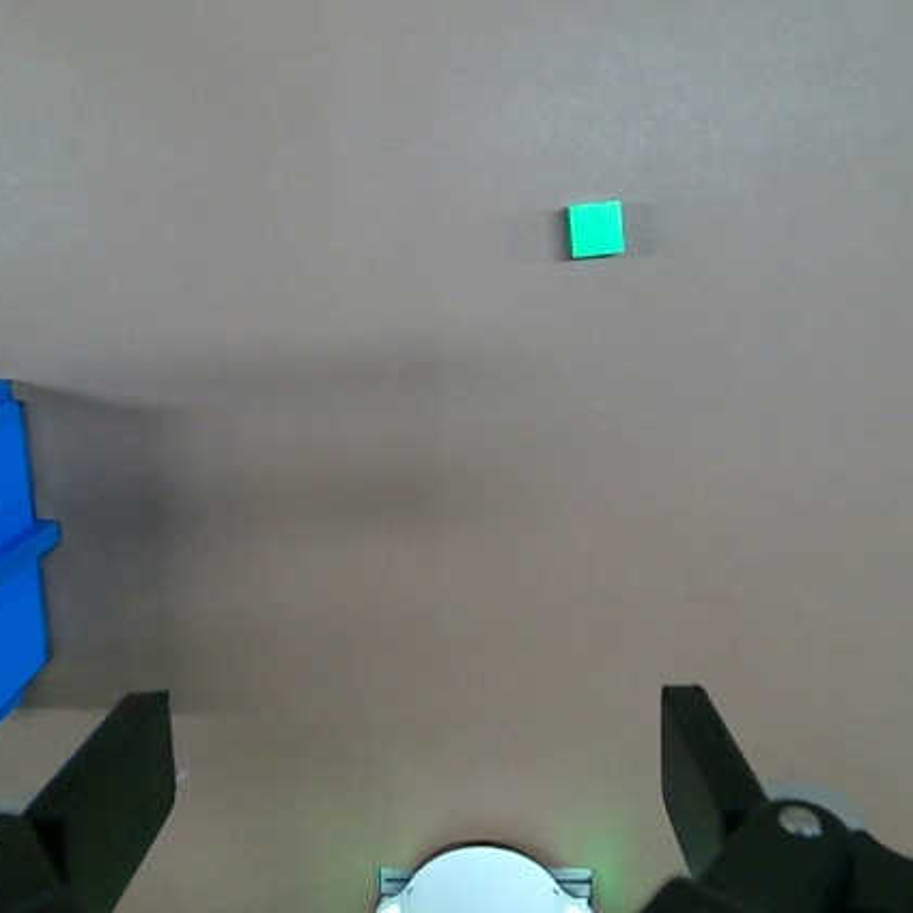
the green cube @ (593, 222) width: 37 mm
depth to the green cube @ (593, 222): 573 mm
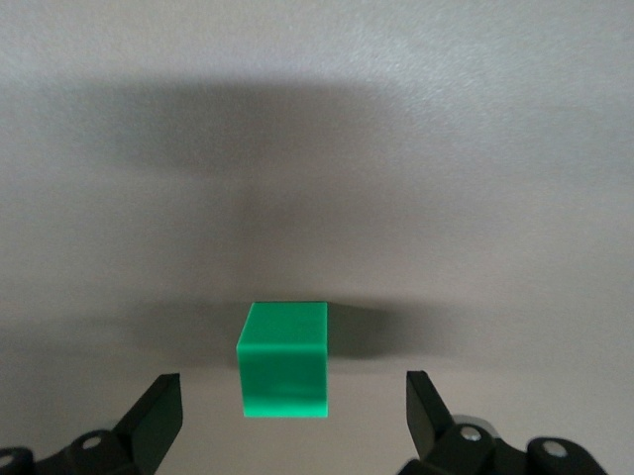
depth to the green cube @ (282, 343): 145 mm
